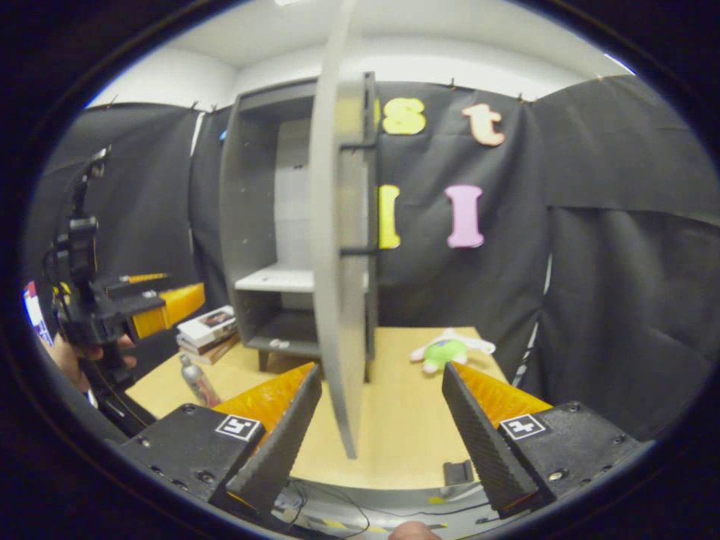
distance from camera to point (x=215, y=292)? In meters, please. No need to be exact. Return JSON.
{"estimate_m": 0.99}
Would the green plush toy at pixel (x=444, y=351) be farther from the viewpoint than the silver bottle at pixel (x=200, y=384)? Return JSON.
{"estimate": true}
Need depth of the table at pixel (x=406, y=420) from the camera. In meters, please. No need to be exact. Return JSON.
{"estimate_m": 0.44}
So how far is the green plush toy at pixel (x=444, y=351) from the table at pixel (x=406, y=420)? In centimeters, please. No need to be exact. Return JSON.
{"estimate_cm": 24}
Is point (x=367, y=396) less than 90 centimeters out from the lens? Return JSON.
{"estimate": true}
